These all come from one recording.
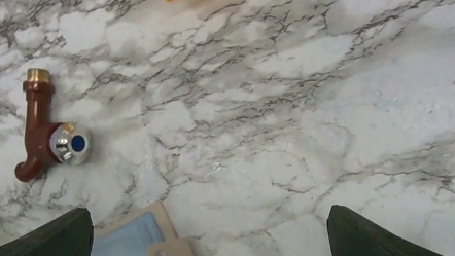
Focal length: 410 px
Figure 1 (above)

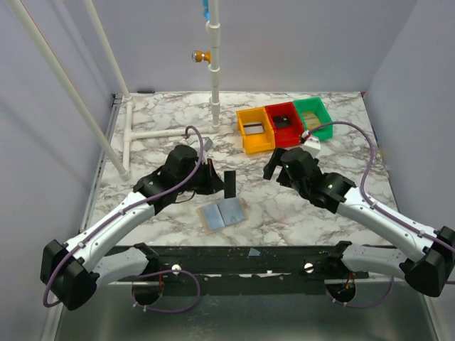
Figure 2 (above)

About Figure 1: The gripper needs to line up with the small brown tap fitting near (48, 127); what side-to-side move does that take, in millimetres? left: 150 mm
